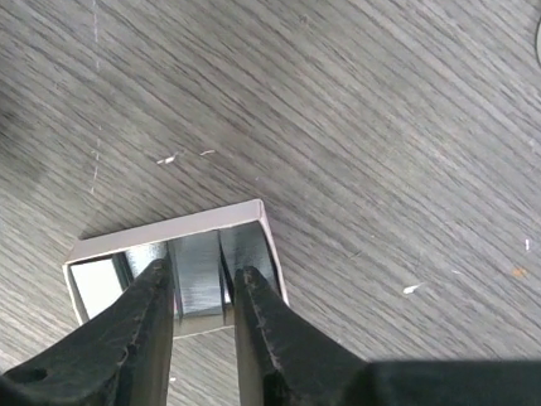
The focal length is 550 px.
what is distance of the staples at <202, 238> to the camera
5.6 inches
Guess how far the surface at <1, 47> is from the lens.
5.2 inches
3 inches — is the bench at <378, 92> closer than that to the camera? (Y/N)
N
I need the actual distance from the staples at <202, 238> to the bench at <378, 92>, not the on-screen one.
2.3 inches
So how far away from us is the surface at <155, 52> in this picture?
5.3 inches
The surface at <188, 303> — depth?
6.0 inches
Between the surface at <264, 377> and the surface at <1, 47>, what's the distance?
4.3 inches
